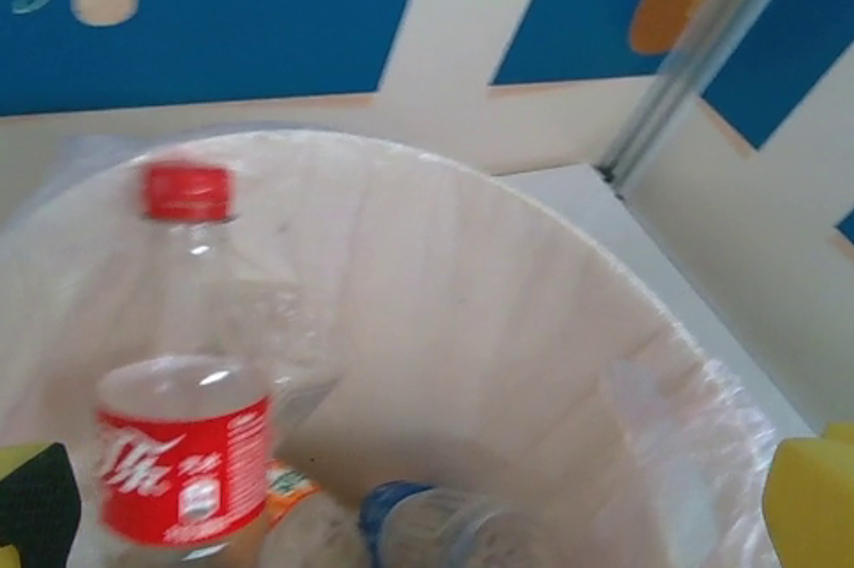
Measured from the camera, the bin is 342 mm away.
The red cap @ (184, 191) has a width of 30 mm.
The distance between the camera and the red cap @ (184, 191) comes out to 238 mm.
